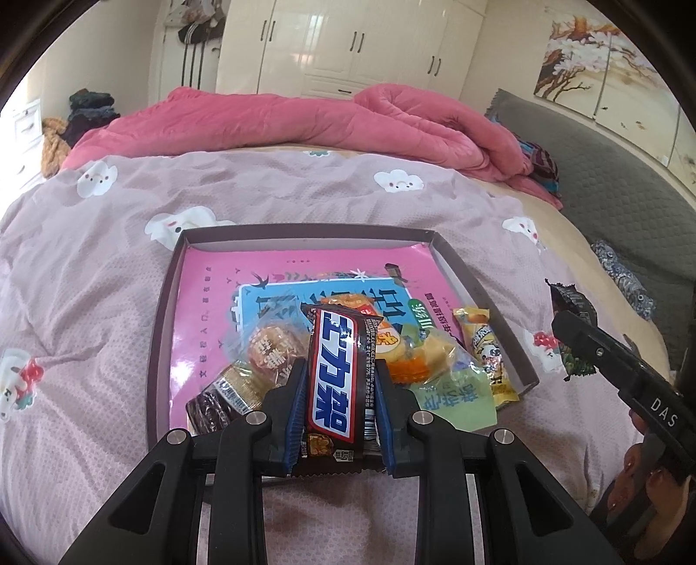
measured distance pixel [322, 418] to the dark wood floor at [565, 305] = Not in frame.
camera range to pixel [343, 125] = 23.8in.
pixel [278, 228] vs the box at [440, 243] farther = The box at [440, 243].
